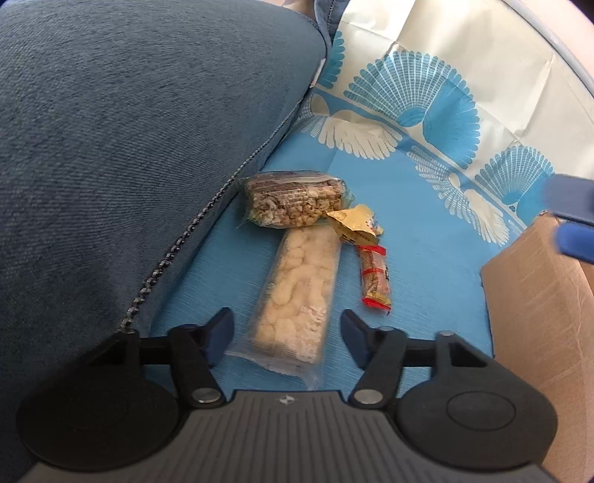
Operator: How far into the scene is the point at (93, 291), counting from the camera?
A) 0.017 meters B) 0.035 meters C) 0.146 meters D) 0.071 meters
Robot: D
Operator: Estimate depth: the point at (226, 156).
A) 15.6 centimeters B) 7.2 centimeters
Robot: A
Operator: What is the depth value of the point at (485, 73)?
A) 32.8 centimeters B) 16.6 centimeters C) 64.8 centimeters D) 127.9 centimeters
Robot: A
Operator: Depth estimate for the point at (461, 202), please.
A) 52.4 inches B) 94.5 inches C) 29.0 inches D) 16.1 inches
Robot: D
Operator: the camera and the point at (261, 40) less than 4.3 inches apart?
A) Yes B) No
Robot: B
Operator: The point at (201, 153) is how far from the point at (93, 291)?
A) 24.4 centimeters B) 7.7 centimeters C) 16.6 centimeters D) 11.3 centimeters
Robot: B
